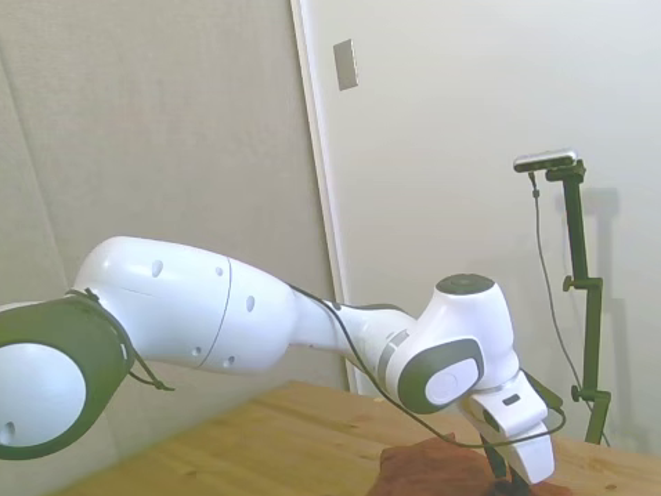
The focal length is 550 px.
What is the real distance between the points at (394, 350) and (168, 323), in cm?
26.1
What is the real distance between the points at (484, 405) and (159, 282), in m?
0.403
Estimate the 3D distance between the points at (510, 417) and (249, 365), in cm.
31.8
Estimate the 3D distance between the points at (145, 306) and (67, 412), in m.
0.104
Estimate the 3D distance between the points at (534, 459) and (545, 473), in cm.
2.8
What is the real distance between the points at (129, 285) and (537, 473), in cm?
49.7
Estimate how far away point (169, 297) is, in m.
0.444
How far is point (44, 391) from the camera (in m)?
0.354
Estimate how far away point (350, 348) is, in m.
0.689
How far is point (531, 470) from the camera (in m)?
0.656
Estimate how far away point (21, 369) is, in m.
0.348
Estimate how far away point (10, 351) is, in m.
0.349
